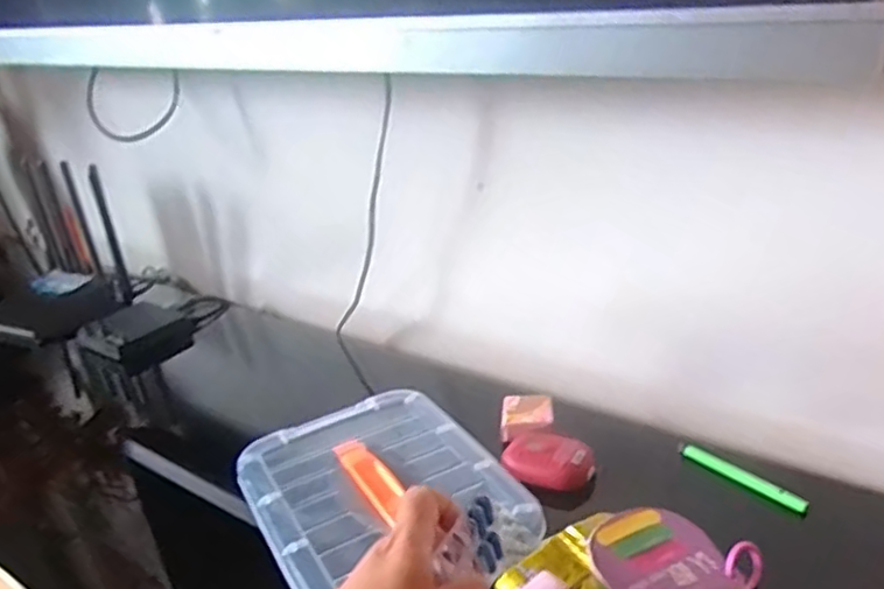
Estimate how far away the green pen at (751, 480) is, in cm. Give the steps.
Opposite edges: (680, 446), (808, 510)
True size parallel to the image plane ≈ 12.4 cm
Size in pixels = √((808 − 680)² + (510 − 446)²) = 143 px
Focal length ≈ 750 px
Depth = focal length × true size ÷ size in pixels = 750 × 12.4 ÷ 143 = 65.0 cm
